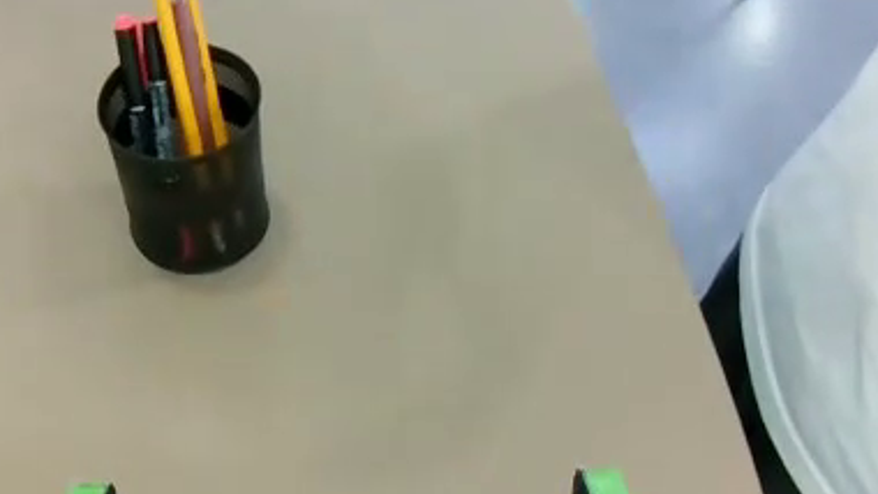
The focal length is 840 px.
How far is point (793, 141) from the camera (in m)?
1.857
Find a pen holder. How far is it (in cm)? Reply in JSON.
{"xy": [197, 208], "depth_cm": 42.1}
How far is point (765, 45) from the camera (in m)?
2.062
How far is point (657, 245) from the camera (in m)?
0.484
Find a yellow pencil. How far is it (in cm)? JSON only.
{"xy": [197, 144], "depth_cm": 42.7}
